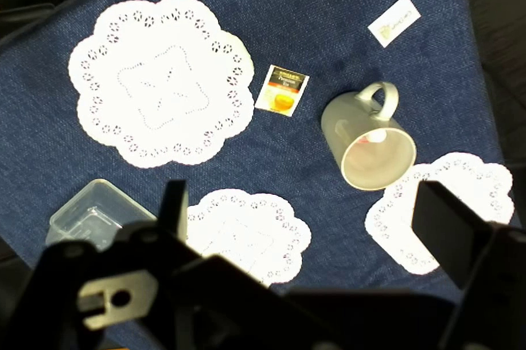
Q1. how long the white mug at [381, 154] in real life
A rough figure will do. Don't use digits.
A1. Thirteen centimetres.

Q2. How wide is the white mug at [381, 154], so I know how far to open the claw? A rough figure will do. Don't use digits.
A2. Nine centimetres.

